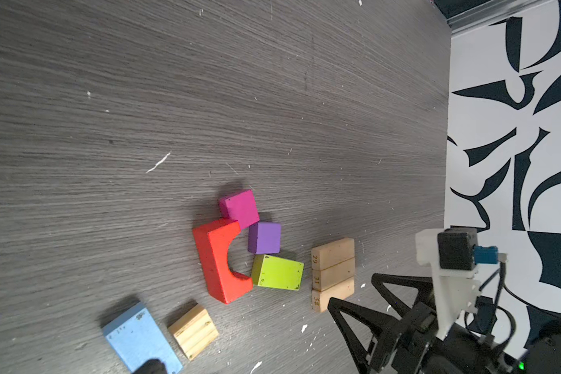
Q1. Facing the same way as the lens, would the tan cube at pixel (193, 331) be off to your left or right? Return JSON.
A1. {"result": "left"}

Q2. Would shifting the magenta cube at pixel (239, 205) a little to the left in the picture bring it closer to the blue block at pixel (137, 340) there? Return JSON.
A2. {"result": "yes"}

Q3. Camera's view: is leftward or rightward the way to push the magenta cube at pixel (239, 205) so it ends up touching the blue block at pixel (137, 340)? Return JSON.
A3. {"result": "leftward"}

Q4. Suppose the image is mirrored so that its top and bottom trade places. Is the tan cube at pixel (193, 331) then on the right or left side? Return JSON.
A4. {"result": "left"}

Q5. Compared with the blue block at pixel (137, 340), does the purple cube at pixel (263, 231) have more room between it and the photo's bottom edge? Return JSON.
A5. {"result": "yes"}

